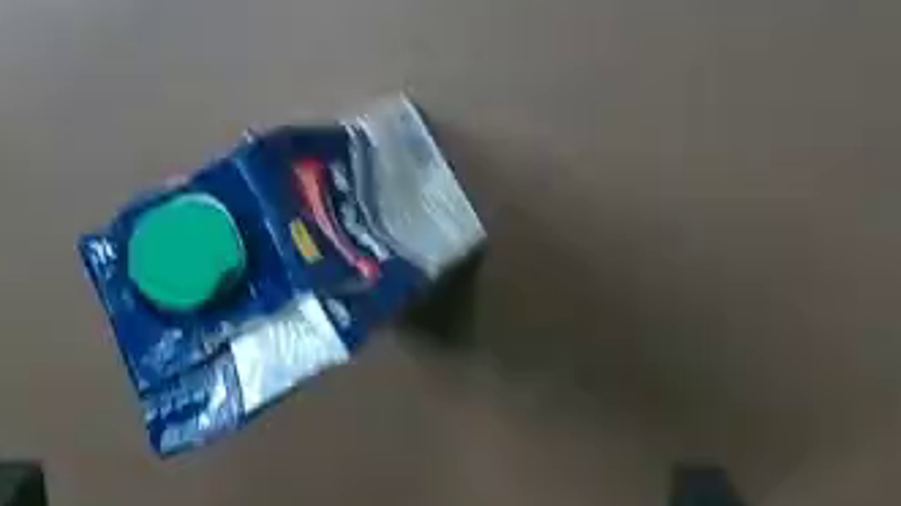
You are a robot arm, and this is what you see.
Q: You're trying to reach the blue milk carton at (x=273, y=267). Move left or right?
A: Looks like left.
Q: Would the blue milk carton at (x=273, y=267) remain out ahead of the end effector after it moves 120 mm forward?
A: yep
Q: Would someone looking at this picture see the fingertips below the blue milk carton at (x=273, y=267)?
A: Yep.
